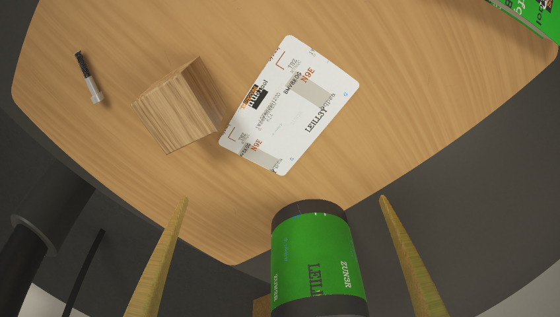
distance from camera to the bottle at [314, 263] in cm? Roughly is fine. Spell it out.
Sixteen centimetres.
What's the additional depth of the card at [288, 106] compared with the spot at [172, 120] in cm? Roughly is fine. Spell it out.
Three centimetres.
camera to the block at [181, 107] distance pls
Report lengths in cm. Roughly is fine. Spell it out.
Twelve centimetres.
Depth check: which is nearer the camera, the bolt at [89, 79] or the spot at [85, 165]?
The bolt at [89, 79].
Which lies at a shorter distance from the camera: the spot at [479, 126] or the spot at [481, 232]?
The spot at [479, 126].
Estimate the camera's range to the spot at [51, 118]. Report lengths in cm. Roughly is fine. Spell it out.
Fifteen centimetres.
